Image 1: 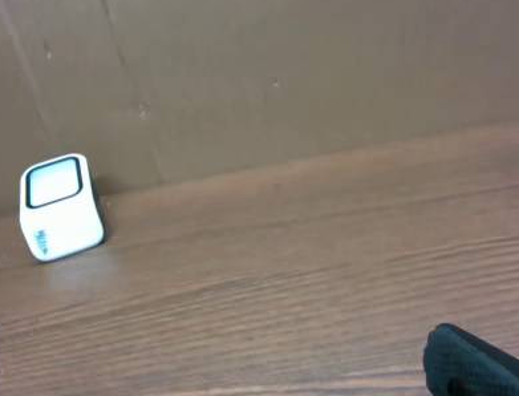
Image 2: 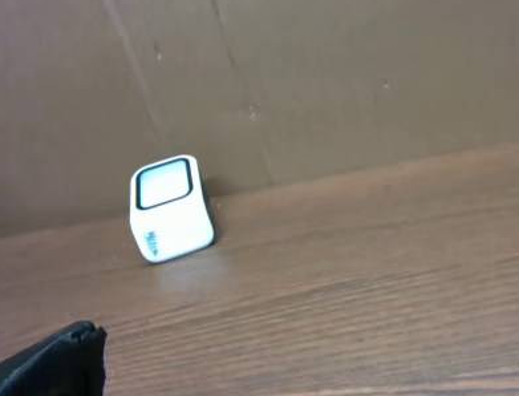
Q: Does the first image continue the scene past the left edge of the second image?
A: no
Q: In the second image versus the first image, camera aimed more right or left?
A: left
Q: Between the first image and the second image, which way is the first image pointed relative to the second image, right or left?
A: right
